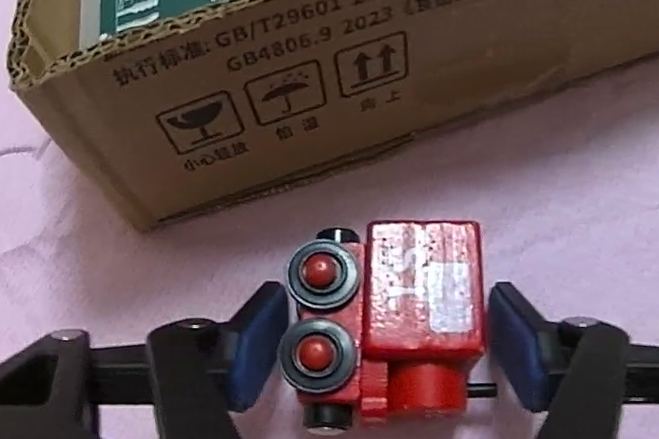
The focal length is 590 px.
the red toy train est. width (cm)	4.5
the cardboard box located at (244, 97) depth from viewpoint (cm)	14.7
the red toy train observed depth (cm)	12.8
